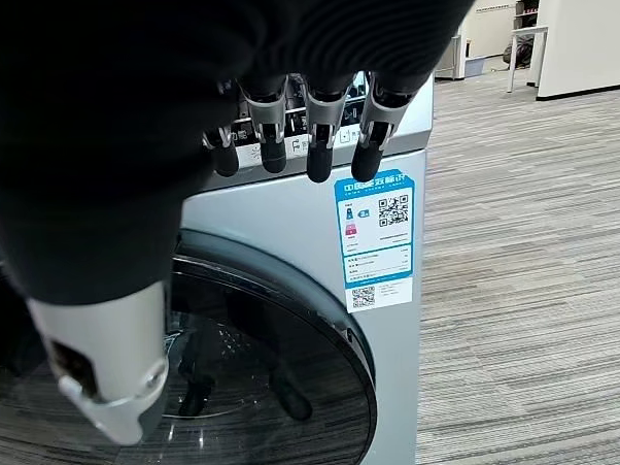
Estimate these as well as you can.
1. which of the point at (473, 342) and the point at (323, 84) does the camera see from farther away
The point at (473, 342)
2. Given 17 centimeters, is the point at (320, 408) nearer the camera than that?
No
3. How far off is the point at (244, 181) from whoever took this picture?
About 23.2 centimeters
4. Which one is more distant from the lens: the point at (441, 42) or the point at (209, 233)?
The point at (209, 233)
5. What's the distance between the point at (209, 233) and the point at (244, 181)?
About 4.9 centimeters
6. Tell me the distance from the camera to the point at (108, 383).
About 6.6 centimeters
